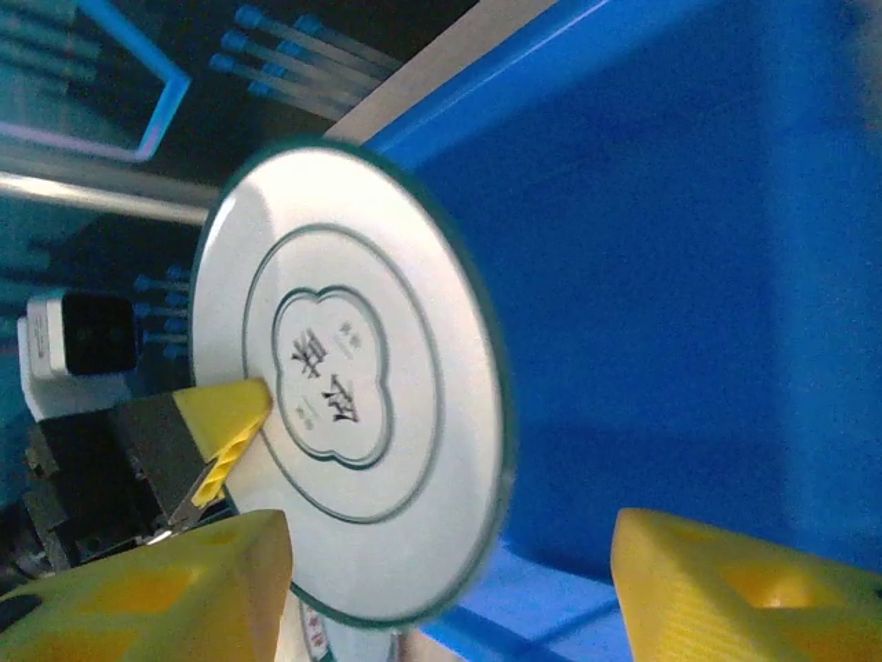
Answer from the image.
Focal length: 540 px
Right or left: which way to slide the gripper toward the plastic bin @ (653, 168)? Right.
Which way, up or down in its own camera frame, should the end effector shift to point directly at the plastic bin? Up.
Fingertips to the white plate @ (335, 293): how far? 12.8 centimetres.
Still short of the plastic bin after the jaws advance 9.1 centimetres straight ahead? Yep.
